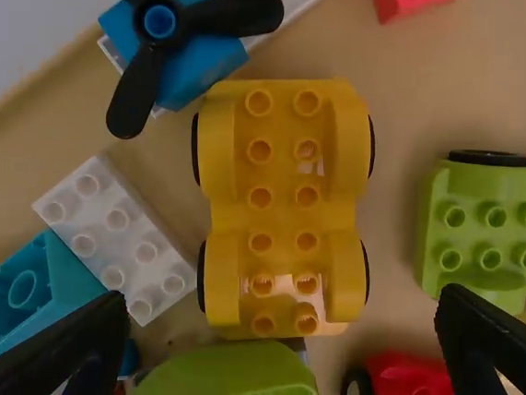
displacement to the black propeller, fingertip origin, gripper axes
Measure in m.
0.035 m left / 0.066 m up / 0.043 m forward.
From the jaws, how far left or right is the tan tray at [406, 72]? Measure in m.
0.051 m right.
Would the gripper still be short of the white brick after advancing 0.09 m in the direction it points? (yes/no)
No.
you need to point at the tan tray - up or down in your camera picture?
Up.
Tell me the distance from the viewpoint to the tan tray. Measure in m.
0.149 m.
